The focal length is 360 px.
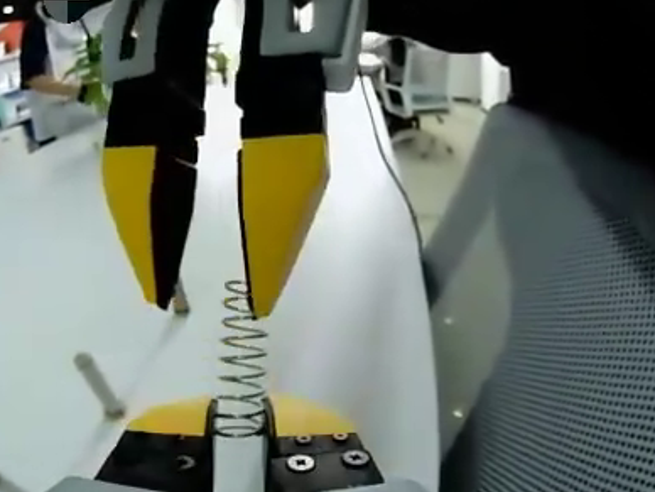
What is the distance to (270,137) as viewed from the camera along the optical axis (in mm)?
83

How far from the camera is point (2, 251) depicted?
36.5 centimetres

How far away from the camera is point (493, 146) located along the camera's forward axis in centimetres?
27.4

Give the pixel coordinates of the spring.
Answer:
[243,359]

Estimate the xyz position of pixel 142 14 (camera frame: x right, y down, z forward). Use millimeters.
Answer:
(-55, -74, 85)

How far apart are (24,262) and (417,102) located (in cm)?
326.7

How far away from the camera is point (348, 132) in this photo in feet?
2.514

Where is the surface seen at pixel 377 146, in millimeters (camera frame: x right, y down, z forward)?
(102, -191, 678)

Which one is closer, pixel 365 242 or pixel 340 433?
pixel 340 433

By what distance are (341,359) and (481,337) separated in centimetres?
10.7

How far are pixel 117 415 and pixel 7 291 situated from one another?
256 mm

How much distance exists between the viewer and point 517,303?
22.0 cm

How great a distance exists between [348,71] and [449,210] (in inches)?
10.76

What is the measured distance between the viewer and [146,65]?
85 millimetres

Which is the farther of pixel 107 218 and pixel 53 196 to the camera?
pixel 53 196

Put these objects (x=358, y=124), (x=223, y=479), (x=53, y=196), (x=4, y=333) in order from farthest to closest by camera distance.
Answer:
(x=358, y=124)
(x=53, y=196)
(x=4, y=333)
(x=223, y=479)

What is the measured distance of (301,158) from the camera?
83 millimetres

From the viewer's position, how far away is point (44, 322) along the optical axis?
25.7 cm
